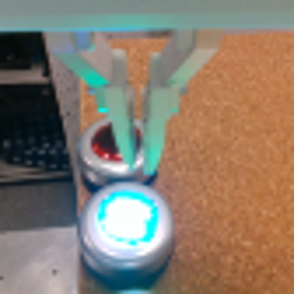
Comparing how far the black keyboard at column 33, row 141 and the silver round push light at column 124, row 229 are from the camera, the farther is the black keyboard.
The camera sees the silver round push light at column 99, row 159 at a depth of twenty-nine centimetres.
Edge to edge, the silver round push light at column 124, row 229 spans six centimetres.
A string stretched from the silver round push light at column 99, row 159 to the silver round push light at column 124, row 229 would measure seven centimetres.
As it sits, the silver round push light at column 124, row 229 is four centimetres tall.
